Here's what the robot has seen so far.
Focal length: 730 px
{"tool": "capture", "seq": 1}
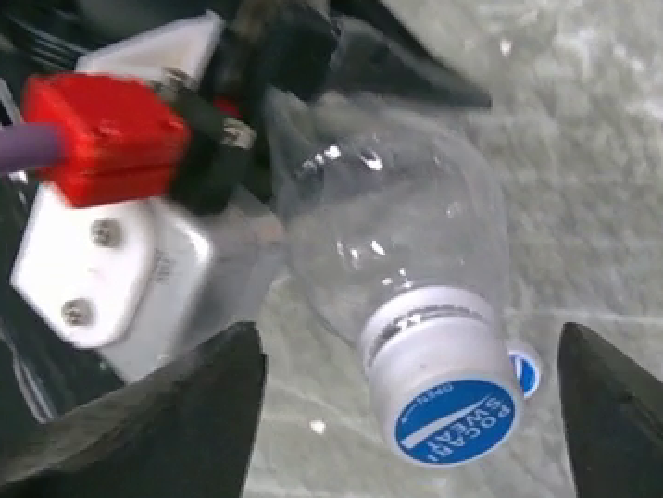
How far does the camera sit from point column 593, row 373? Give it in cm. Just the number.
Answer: 11
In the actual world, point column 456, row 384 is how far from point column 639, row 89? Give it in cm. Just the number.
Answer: 27
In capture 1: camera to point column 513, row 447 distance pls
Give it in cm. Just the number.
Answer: 41
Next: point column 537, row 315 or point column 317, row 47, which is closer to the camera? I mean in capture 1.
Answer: point column 317, row 47
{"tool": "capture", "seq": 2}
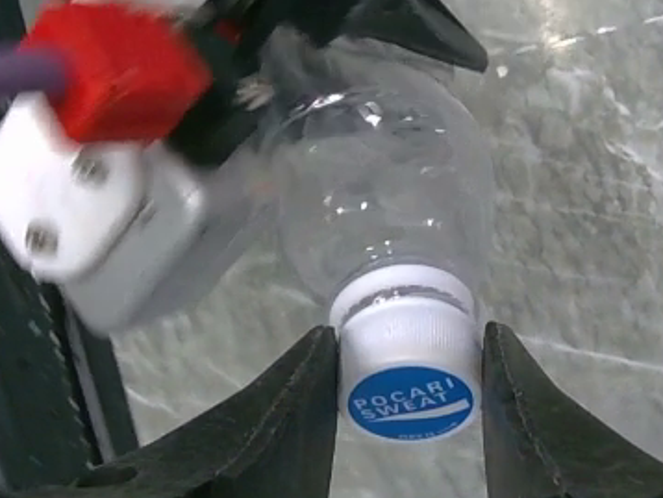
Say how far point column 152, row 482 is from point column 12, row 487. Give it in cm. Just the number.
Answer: 46
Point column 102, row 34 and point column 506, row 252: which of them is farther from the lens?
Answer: point column 506, row 252
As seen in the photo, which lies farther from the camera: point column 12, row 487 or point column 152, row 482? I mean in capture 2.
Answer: point column 12, row 487
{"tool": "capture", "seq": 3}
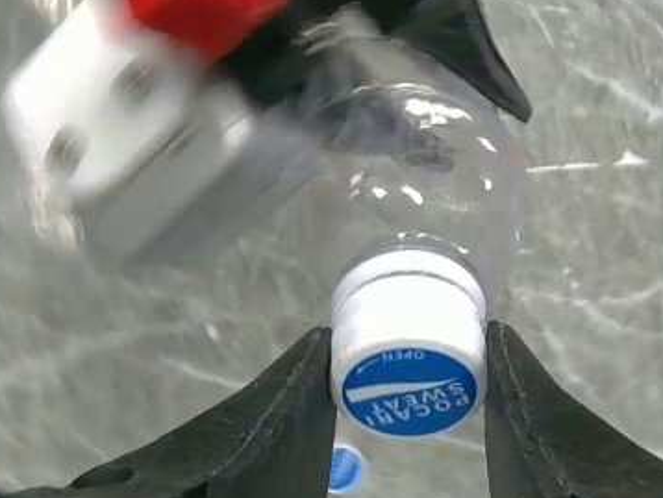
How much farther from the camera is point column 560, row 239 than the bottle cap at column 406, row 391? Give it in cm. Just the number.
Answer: 33
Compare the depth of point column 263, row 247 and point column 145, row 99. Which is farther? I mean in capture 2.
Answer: point column 263, row 247
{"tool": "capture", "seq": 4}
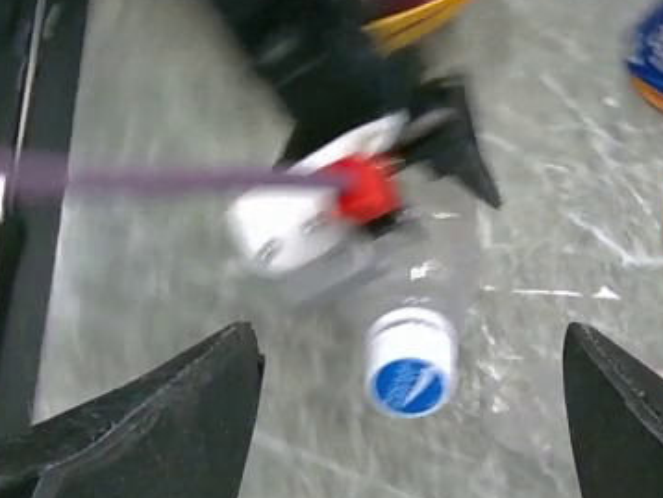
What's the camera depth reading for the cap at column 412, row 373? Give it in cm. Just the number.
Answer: 24
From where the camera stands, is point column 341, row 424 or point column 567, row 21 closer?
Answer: point column 341, row 424
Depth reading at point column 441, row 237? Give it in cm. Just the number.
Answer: 28
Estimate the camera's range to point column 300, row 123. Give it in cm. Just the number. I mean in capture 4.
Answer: 32
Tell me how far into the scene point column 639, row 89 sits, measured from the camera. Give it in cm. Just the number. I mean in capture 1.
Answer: 34
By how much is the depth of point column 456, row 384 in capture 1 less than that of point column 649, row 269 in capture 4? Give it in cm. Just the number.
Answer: 46
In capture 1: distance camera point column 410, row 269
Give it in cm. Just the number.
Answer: 16
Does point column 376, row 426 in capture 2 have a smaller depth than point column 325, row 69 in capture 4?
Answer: Yes
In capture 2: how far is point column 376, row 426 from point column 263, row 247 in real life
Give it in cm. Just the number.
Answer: 28
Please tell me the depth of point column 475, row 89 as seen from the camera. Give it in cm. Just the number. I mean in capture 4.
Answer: 60
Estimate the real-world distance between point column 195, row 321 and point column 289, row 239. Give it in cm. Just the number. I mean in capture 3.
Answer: 7
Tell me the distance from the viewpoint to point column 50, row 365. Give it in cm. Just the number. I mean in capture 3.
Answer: 43
